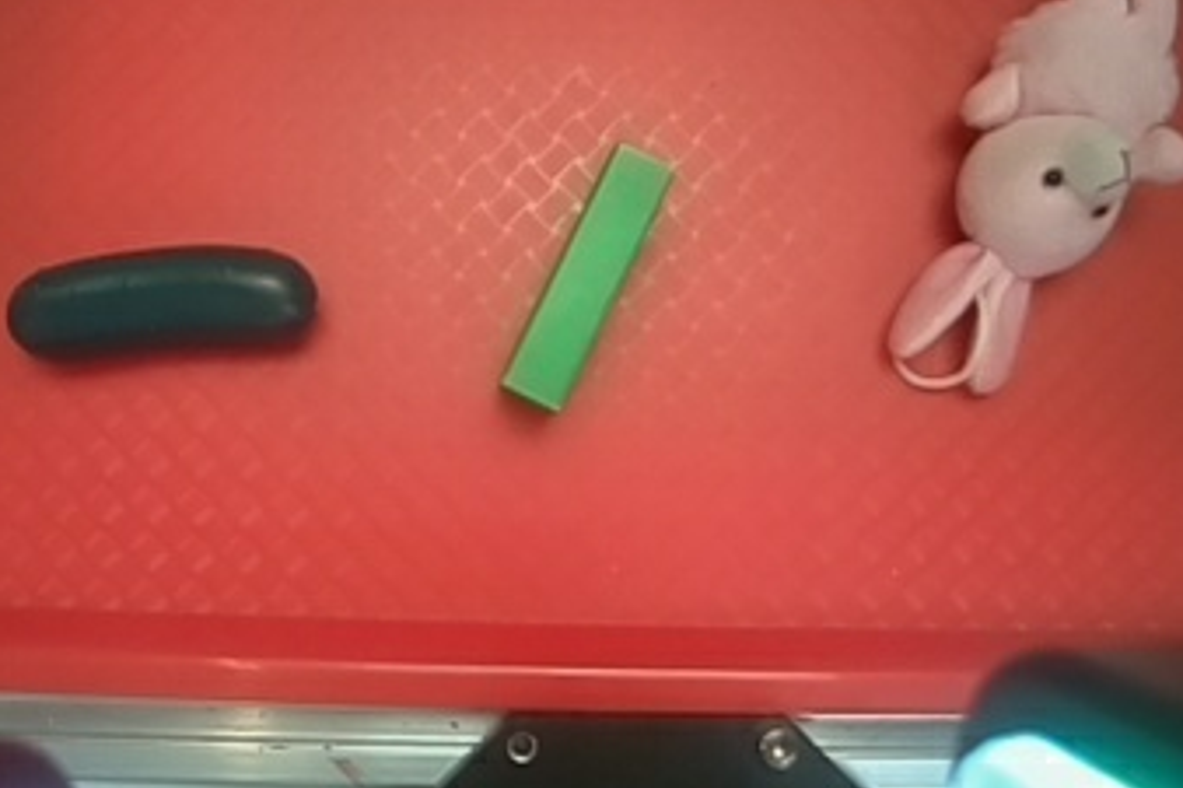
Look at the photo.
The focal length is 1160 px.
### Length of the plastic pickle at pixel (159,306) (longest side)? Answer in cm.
Roughly 6.9 centimetres at its longest.

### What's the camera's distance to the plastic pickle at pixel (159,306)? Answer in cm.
Roughly 25.8 centimetres.

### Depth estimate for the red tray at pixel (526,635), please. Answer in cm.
About 27.3 centimetres from the camera.

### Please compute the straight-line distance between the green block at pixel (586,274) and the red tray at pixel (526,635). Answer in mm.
I get 86 millimetres.

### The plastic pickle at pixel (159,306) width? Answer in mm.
Approximately 23 millimetres.

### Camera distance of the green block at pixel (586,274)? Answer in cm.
The green block at pixel (586,274) sits about 25.5 centimetres away.

